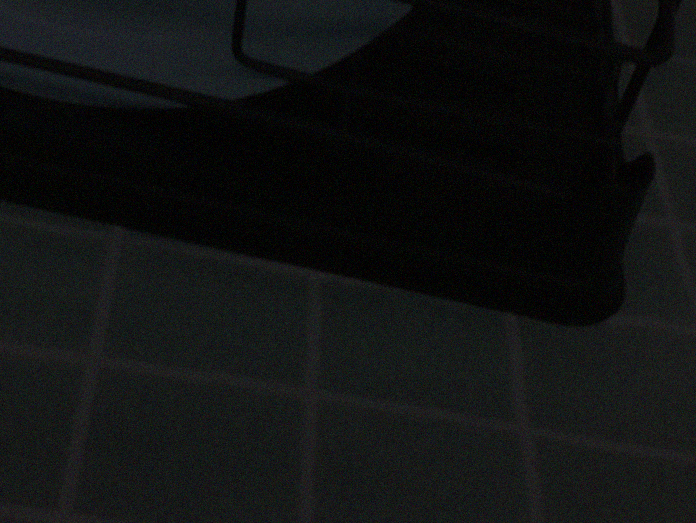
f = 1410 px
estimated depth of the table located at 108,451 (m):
0.308
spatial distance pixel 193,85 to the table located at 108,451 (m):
0.091
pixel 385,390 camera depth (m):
0.339
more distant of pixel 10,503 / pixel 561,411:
pixel 561,411
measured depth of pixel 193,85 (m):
0.341
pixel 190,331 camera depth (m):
0.337
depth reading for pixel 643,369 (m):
0.365
